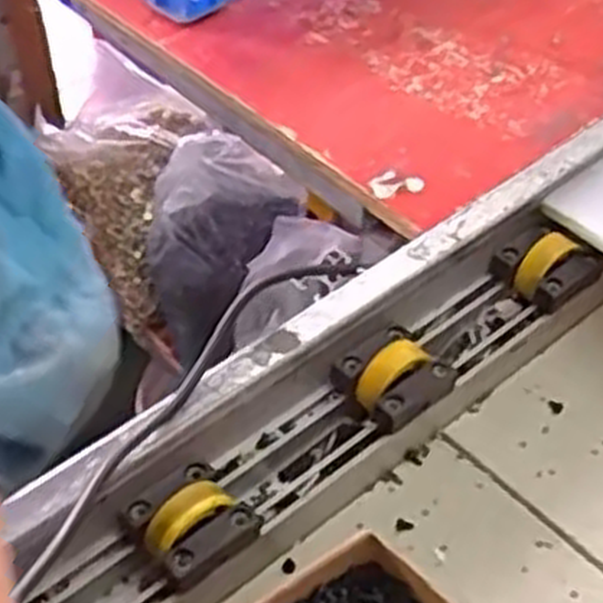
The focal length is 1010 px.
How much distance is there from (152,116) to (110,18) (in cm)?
35.4

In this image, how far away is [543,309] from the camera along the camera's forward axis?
0.619 metres

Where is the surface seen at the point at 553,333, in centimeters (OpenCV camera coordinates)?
(15.8, 2.0, 63.6)

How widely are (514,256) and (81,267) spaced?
39.6 cm

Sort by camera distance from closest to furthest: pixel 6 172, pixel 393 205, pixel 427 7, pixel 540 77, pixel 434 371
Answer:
pixel 6 172, pixel 434 371, pixel 393 205, pixel 540 77, pixel 427 7

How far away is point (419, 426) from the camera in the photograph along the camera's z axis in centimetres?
59.2

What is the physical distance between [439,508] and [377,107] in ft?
0.976

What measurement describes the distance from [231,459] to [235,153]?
0.597 m

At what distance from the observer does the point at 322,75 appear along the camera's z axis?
751 millimetres

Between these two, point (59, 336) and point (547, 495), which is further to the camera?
point (547, 495)

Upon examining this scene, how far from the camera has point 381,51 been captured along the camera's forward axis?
782mm

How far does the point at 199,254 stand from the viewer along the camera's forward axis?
1038 mm

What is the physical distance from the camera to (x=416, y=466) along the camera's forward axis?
23.19 inches

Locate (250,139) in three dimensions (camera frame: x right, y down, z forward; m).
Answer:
(-0.039, -0.124, 0.763)

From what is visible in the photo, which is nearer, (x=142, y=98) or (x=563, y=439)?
(x=563, y=439)

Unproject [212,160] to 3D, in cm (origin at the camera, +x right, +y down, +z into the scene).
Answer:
(-9.6, -15.3, 108.5)

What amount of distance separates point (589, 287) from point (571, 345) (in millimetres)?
42

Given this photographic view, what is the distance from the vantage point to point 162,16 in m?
0.804

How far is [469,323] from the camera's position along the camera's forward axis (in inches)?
25.05

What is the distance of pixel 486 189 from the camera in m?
0.643

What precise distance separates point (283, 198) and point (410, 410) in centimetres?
55.2

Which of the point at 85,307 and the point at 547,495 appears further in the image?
the point at 547,495

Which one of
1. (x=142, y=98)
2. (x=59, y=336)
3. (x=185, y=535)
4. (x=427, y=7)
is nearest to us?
(x=59, y=336)
